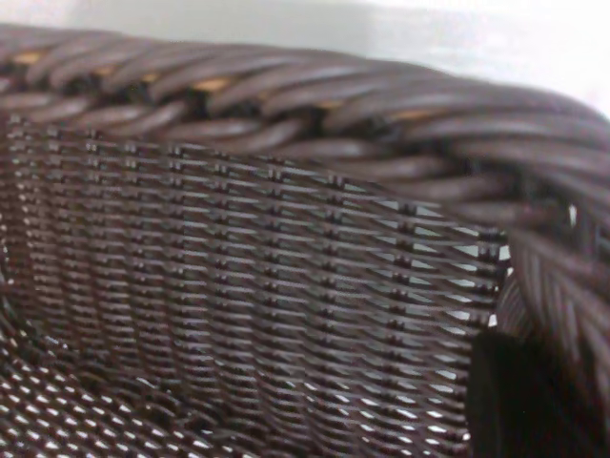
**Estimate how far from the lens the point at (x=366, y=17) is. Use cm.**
From the viewpoint of this photo, the point at (x=366, y=17) is 20.8 cm away.

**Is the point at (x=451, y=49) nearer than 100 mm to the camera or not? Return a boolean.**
false

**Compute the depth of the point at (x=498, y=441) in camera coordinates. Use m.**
Looking through the camera, the point at (x=498, y=441) is about 0.087 m away.

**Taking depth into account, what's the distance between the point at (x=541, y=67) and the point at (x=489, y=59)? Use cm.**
distance from the point at (x=541, y=67) to the point at (x=489, y=59) is roughly 1.7 cm

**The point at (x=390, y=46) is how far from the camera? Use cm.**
Measured from the camera, the point at (x=390, y=46) is 20.7 cm away.

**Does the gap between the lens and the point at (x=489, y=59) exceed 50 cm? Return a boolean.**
false

